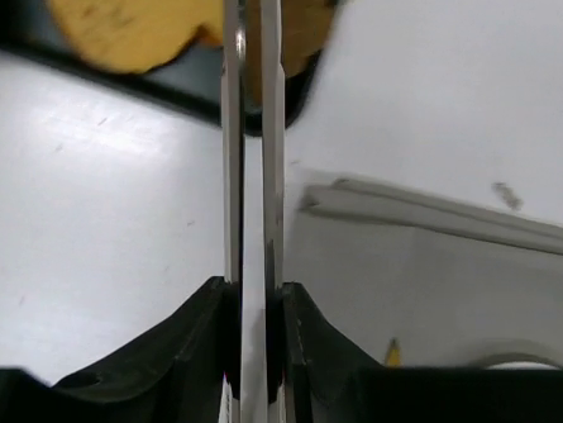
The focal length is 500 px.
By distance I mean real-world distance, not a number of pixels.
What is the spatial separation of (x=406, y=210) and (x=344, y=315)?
0.096 m

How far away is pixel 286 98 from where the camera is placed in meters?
0.357

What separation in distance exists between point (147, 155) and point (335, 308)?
18.5 centimetres

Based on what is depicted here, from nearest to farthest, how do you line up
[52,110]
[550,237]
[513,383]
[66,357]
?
[513,383]
[52,110]
[66,357]
[550,237]

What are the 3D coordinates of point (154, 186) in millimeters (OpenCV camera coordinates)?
(-93, -18, 364)

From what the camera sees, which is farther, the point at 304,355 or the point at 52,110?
the point at 52,110

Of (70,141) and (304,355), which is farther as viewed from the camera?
(70,141)

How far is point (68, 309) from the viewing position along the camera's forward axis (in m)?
0.367

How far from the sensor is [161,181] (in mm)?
364

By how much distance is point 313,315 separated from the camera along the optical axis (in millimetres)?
112

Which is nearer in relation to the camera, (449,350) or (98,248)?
(98,248)

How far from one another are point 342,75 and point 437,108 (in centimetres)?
7.9

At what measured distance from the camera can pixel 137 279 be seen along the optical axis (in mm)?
372

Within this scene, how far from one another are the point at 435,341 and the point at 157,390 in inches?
14.91

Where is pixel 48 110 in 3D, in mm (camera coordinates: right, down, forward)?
(-162, -70, 345)

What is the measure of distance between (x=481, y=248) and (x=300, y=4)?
237 mm

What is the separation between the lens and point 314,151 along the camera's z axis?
377mm

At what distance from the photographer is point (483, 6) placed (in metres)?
0.379

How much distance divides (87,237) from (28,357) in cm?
10.5

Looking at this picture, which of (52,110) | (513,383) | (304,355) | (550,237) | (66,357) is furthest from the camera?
(550,237)

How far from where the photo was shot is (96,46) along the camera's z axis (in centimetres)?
31.9

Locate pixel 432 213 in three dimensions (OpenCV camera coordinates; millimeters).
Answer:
(118, 2, 392)

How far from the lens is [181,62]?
0.352m
